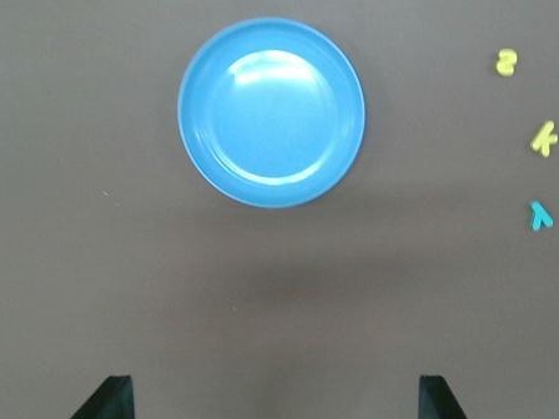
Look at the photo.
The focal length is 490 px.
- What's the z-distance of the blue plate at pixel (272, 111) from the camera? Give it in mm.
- 525 mm
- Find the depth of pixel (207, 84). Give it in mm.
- 518 mm
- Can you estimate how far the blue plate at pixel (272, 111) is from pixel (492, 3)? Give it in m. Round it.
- 0.26 m
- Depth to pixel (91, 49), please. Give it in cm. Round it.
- 53 cm
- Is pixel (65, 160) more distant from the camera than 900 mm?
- no
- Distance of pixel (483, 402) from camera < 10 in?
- no
